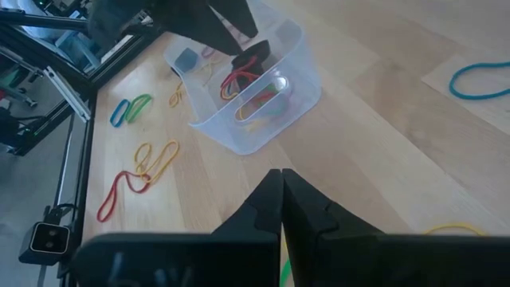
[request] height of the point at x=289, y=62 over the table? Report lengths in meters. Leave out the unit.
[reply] 0.072
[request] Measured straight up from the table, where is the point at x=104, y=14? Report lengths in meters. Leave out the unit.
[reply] 0.182
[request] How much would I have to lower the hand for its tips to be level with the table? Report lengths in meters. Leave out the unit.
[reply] 0.124
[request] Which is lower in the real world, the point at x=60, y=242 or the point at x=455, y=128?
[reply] point at x=455, y=128
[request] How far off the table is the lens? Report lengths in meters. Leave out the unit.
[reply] 0.217
